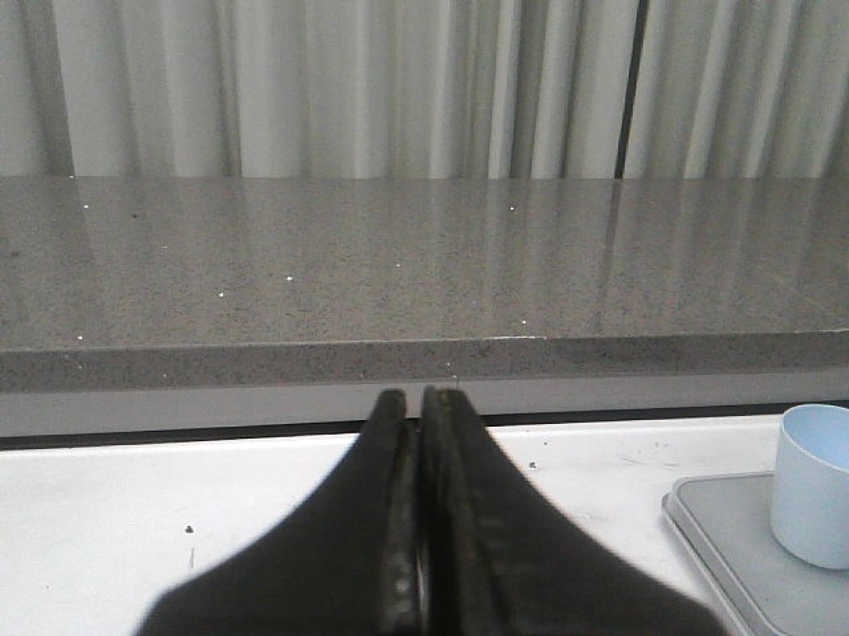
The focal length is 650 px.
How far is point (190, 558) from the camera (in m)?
0.467
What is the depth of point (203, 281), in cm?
69.9
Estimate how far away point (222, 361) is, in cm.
57.1
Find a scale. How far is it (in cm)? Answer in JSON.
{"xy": [723, 543], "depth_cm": 43.6}
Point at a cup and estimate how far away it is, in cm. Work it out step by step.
Pixel: (812, 486)
Edges: (809, 404), (809, 563)
Size in the image = 563 − 404 = 159 px
Real size ≈ 10.0 cm
Depth = focal length × real size / size in the image = 650 × 10.0 / 159 = 40.9 cm
